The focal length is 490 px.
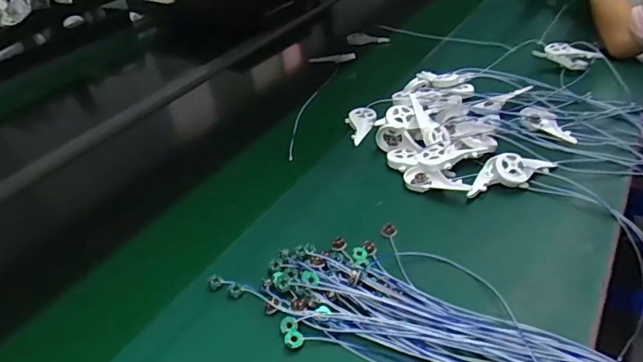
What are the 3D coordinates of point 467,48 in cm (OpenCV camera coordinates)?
(28.8, -26.1, 94.7)

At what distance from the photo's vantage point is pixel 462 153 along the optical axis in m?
0.643

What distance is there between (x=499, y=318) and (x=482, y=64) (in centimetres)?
60.4

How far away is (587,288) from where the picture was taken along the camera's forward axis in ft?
1.573

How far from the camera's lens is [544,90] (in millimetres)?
747

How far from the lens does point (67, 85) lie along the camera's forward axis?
1.316 meters

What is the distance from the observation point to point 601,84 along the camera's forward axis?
0.830 m

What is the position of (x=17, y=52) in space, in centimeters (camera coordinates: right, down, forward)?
(-73.3, -31.0, 117.3)

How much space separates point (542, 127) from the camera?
0.690 m

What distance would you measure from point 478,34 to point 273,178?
586 millimetres

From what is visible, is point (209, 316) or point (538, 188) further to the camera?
point (538, 188)

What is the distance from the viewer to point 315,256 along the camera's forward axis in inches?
20.63

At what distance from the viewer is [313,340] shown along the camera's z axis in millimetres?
470

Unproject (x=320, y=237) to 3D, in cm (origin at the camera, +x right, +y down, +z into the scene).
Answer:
(-0.1, 6.7, 58.8)

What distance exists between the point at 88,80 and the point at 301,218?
1.015 meters

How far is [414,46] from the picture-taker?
103.1cm

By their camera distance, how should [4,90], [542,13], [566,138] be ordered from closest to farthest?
[566,138] → [542,13] → [4,90]

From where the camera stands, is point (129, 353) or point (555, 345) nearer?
point (555, 345)

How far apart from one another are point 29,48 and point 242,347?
108.7 cm

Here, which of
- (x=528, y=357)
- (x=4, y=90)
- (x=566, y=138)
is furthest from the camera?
(x=4, y=90)

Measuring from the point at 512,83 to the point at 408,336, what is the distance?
1.563ft

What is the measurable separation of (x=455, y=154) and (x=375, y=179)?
110mm
